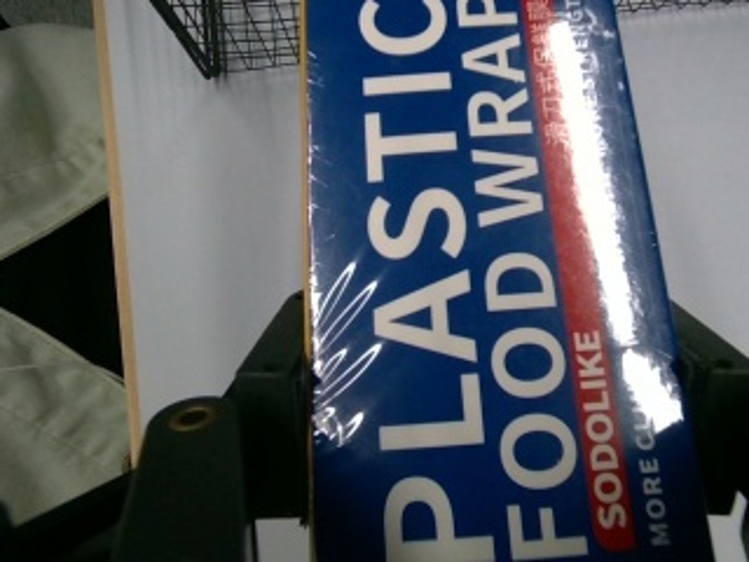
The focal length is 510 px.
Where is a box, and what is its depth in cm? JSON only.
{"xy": [506, 448], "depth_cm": 7.1}
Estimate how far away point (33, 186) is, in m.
0.28
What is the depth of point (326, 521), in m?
0.07
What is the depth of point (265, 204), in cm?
26.1
